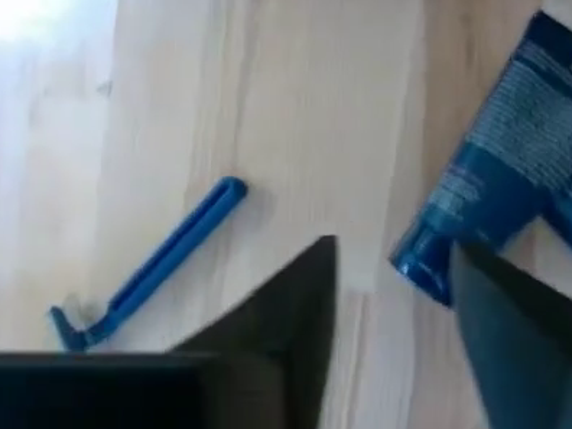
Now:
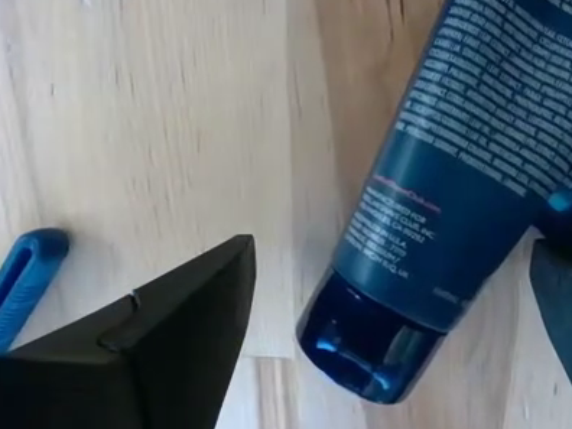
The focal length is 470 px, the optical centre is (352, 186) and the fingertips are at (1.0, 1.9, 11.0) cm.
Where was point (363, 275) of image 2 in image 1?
[436, 219]
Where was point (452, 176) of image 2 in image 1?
[494, 167]
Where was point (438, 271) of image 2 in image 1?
[481, 218]
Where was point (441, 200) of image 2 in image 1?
[485, 178]
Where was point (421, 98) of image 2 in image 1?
[480, 123]
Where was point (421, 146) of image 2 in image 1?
[478, 150]
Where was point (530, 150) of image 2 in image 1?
[543, 160]
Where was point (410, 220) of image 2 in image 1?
[467, 189]
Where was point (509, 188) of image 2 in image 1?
[528, 179]
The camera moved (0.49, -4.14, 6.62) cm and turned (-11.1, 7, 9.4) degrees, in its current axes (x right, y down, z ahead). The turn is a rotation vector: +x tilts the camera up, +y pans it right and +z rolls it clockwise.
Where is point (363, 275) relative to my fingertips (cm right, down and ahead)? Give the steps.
Match in image 1: (436, 219)
Lens distortion: small
With the camera's turn undone = (436, 219) rotated by (11.1, -7, -9.4) degrees = (375, 119)
Shift in y = 119 - 275 = -156 px
Pixels from centre = 119 - 186 = -67 px
Depth = (focal length * move down - pixels from centre * move ahead) / shift = (470 * (-4.14) - (-67) * 6.62) / (-156) = (-1945.8 - (-443.54)) / (-156) = -1502.26 / (-156) = 9.6 cm
Right of the camera = (x - centre x) * depth / focal length = (363 - 352) * 9.6 / 470 = 0.2 cm
Down from the camera = (y - centre y) * depth / focal length = (275 - 186) * 9.6 / 470 = 1.8 cm
Offset = (right, down, depth) - fingertips = (0.2, 1.8, 9.6) - (1.0, 1.9, 11.0) = (-0.8, -0.1, -1.4) cm
Would the fingertips close on that exact spot? yes
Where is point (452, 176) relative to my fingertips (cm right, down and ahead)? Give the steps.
Match in image 1: (494, 167)
Lens distortion: small
With the camera's turn undone = (494, 167) rotated by (11.1, -7, -9.4) degrees = (424, 57)
Shift in y = 57 - 176 = -119 px
Pixels from centre = 57 - 186 = -129 px
Depth = (focal length * move down - pixels from centre * move ahead) / shift = (470 * (-4.14) - (-129) * 6.62) / (-119) = (-1945.8 - (-853.98)) / (-119) = -1091.82 / (-119) = 9.2 cm
Right of the camera = (x - centre x) * depth / focal length = (452 - 352) * 9.2 / 470 = 2.0 cm
Down from the camera = (y - centre y) * depth / focal length = (176 - 186) * 9.2 / 470 = -0.2 cm
Offset = (right, down, depth) - fingertips = (2.0, -0.2, 9.2) - (1.0, 1.9, 11.0) = (1.0, -2.1, -1.8) cm
Would the fingertips close on that exact spot? no
